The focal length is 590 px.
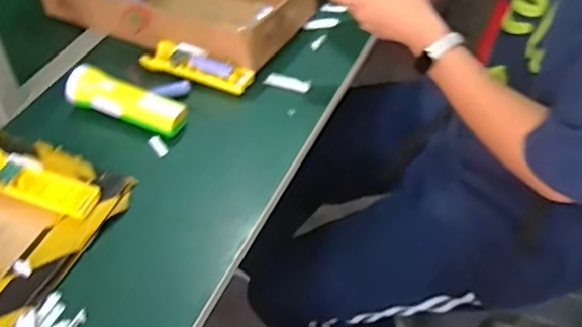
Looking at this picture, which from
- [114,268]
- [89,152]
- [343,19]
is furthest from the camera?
[343,19]

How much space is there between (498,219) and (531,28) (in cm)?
25.6

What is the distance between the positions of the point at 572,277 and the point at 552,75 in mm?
294

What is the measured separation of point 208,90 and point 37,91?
252 mm

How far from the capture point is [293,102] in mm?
832

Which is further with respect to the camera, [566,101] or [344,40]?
[344,40]

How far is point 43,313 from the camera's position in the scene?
57.2 cm

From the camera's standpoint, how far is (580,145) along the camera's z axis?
648mm

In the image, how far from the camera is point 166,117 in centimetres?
76.5

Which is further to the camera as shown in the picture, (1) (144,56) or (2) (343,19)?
(2) (343,19)

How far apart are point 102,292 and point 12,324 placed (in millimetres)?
93

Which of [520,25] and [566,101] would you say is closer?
[566,101]

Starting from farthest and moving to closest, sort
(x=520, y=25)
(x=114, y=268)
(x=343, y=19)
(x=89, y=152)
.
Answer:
(x=343, y=19)
(x=520, y=25)
(x=89, y=152)
(x=114, y=268)

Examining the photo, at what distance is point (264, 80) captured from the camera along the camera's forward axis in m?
0.865

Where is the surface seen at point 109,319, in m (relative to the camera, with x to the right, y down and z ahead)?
(-0.184, 0.159, 0.581)

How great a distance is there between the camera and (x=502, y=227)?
0.823 meters

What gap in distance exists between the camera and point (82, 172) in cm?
70.3

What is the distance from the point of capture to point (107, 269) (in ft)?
2.039

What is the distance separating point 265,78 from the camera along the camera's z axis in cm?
86.7

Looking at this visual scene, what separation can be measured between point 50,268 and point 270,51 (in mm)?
452

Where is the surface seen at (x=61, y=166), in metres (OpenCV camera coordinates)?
(-0.280, 0.002, 0.701)

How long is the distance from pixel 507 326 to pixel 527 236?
70.3cm

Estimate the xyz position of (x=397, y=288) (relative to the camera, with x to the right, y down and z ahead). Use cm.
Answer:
(15.7, 18.6, 89.6)
